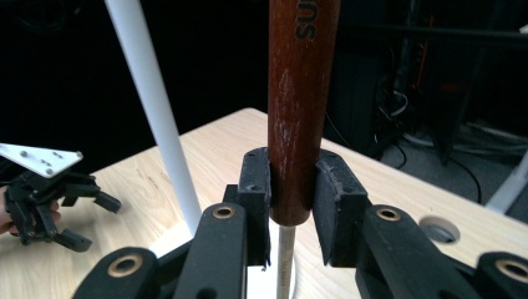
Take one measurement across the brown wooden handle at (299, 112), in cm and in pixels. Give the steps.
Real size ≈ 1.7 cm
Edge pixels: (267, 112), (323, 113)
Size in the image = √((323 − 267)² + (113 − 112)²) = 56 px
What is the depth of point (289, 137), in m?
0.081
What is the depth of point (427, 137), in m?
1.649
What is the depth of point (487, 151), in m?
1.461
